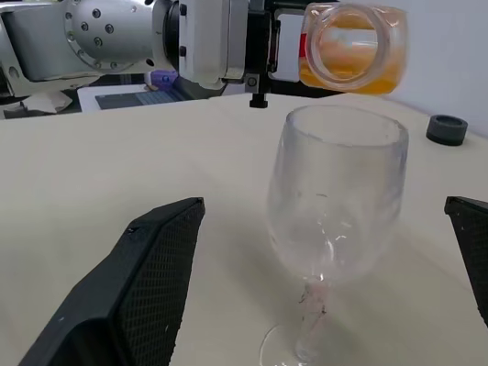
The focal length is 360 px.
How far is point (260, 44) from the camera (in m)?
0.229
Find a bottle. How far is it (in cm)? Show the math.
Position in the image: (353, 45)
Edges: (300, 43), (406, 52)
Span in the image = sqrt((406 - 300)^2 + (52 - 43)^2) = 106 px
Actual span ≈ 6.0 cm
Depth = focal length * actual span / span in the image = 360 * 6.0 / 106 = 20.4 cm
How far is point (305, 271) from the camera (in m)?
0.206
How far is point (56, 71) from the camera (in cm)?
25.8
